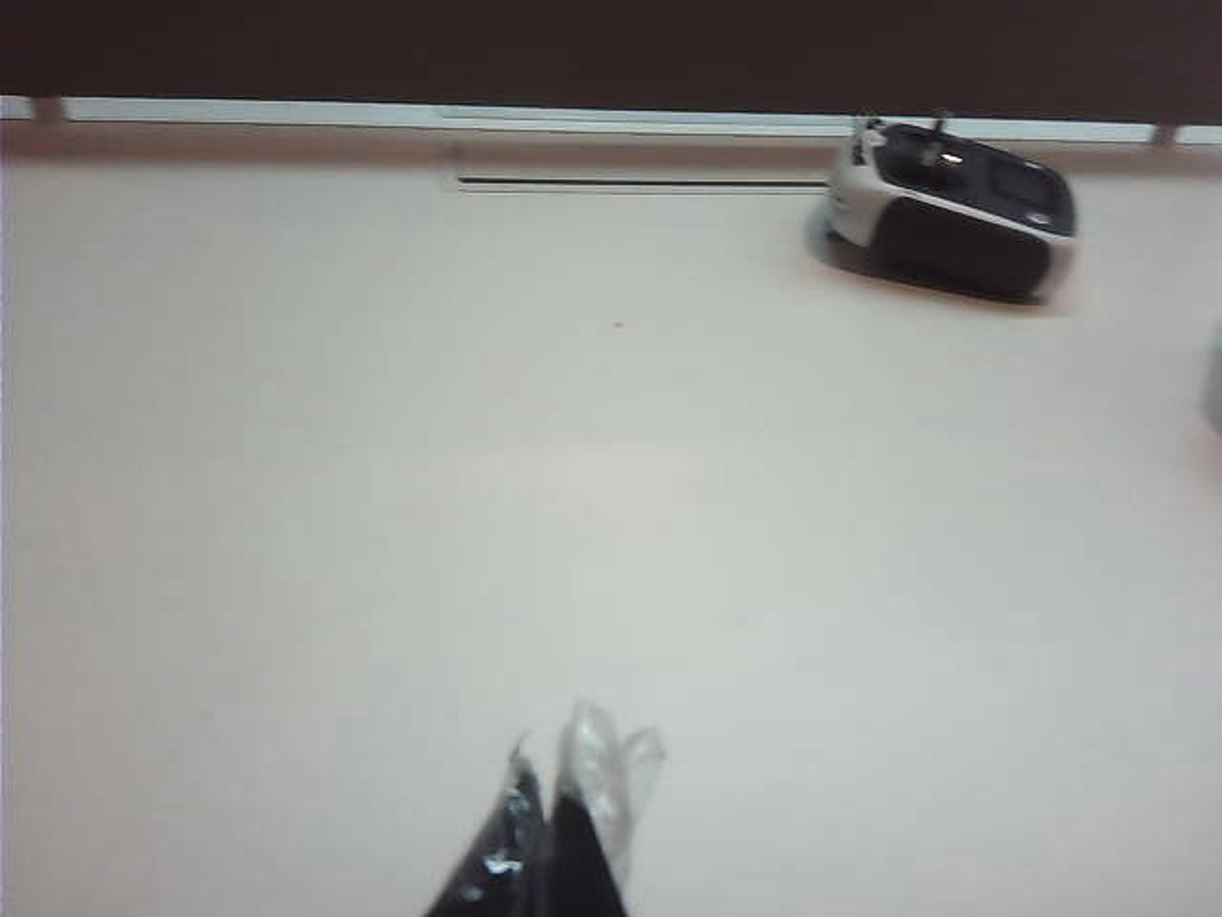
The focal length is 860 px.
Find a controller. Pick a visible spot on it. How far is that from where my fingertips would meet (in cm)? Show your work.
Where the fingertips would meet: at (542, 808), depth ~ 9.5 cm
Controller: at (948, 207), depth ~ 50.6 cm
Ahead = object depth - fingertip depth = 50.6 - 9.5 = 41.1 cm
Right of the fingertips ~ 19.6 cm
Down from the fingertips ~ -18.5 cm
Distance = sqrt(ahead**2 + right**2 + down**2) = sqrt(41.1**2 + 19.6**2 + (-18.5)**2) = 49.1 cm
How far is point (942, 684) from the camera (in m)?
0.277
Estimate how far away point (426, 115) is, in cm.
74.0
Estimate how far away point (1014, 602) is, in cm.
31.0
